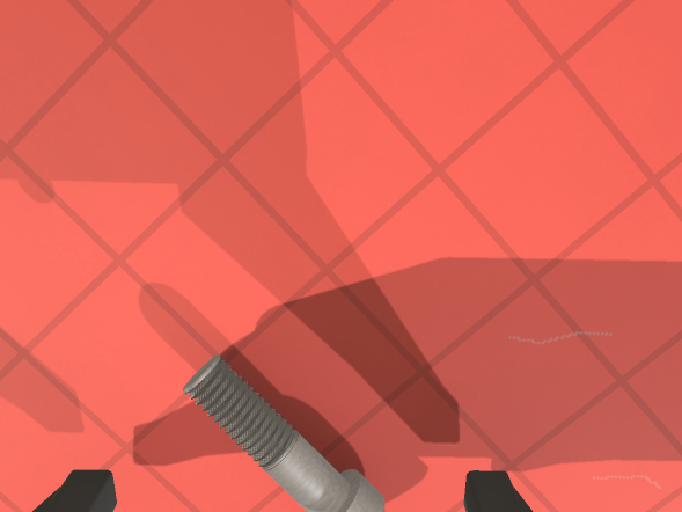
My fingers reach the bolt at pixel (287, 454) once I move 0.0 cm to the left, 0.9 cm up and 0.2 cm back.
Looking down the gripper's axis, the fingertips are behind point (438, 189) by 1.5 cm.
Relative to the gripper, point (195, 456) is on the left.
